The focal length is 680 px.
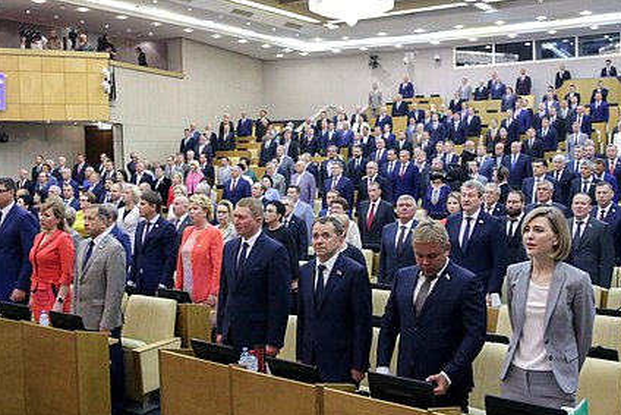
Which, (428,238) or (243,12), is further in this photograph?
(243,12)

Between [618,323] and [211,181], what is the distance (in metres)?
10.1

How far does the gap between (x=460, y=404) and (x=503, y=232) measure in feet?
7.37

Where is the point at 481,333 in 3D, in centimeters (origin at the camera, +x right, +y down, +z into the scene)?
(74, 55, 296)

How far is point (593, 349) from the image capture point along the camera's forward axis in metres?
3.45

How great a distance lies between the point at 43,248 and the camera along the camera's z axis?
4.70 meters

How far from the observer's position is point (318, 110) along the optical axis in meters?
21.5

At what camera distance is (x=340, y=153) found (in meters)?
13.9

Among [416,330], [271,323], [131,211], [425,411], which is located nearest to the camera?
[425,411]

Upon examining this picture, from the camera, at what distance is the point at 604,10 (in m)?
15.6

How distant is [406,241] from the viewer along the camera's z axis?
5407 millimetres

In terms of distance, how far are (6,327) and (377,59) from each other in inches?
695

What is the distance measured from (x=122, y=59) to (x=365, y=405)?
17547 millimetres

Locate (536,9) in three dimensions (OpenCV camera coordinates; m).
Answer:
(5.02, -4.39, 15.23)

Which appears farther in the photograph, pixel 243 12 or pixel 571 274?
pixel 243 12

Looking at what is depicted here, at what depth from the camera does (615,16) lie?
16.2 m

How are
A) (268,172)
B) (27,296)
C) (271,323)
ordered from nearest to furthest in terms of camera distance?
(271,323) < (27,296) < (268,172)

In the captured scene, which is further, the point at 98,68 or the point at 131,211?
the point at 98,68

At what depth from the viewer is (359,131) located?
1388 cm

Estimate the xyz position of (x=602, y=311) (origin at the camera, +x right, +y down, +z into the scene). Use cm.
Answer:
(178, 63, 416)

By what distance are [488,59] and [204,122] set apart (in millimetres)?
8336

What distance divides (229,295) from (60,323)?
1.09 meters

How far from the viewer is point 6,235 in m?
5.30
